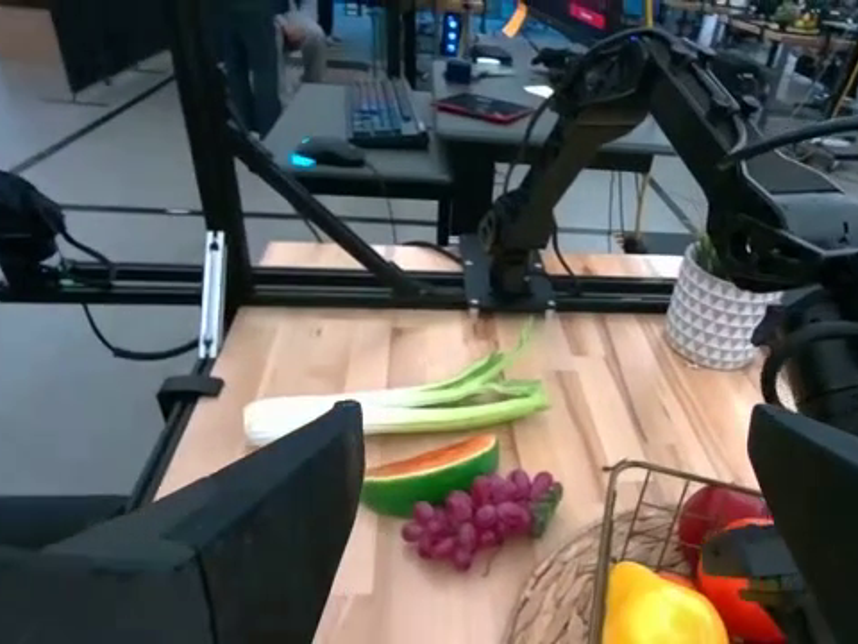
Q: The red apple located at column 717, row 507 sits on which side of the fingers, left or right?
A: right
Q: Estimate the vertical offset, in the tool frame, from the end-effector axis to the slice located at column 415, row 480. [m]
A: 0.247 meters down
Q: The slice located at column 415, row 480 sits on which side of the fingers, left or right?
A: left
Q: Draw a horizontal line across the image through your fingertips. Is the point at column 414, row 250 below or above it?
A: above
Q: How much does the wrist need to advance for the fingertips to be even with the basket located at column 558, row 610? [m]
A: 0.249 meters
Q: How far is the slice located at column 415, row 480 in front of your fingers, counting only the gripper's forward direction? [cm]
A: 32.8 centimeters
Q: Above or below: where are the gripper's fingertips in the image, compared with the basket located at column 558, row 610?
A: above
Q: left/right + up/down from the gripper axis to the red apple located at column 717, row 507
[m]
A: 0.154 meters right; 0.244 meters down
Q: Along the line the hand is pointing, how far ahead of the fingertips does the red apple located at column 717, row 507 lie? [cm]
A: 28.8 centimeters
